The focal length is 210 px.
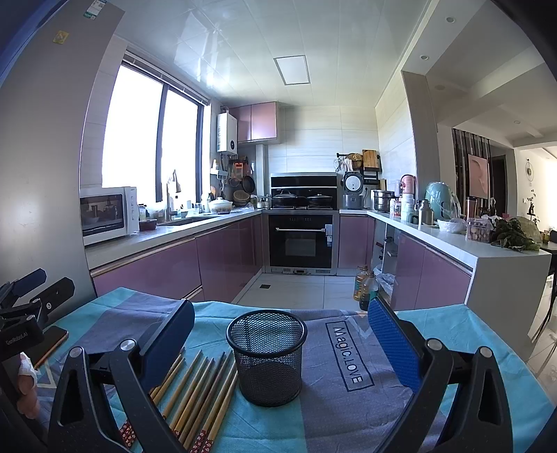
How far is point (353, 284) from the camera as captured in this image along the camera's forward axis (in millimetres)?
2226

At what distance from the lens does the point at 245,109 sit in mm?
2503

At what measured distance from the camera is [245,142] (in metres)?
2.64

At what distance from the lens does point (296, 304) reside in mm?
1856

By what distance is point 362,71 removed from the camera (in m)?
1.52

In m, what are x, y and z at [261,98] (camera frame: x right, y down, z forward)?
(-0.236, -1.833, 2.289)

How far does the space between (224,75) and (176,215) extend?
4.992 ft

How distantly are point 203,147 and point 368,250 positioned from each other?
2275 millimetres

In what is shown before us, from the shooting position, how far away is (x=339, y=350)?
0.29m

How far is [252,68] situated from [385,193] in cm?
182.9

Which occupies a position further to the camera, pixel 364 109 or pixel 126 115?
pixel 364 109

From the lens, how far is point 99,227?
2.266 feet

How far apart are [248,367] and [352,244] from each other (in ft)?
7.68

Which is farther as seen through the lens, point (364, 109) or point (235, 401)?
point (364, 109)

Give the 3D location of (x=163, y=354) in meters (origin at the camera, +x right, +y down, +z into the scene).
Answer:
(-0.047, 0.046, 0.068)

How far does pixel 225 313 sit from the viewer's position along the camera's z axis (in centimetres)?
39.5

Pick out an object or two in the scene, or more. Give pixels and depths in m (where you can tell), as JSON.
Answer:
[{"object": "phone", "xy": [52, 343]}, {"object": "chopsticks", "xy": [198, 394], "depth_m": 0.206}, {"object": "oven", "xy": [301, 240], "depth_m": 2.483}, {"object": "black mesh cup", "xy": [266, 355]}]

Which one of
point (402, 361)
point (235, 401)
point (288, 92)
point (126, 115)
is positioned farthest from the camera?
point (288, 92)
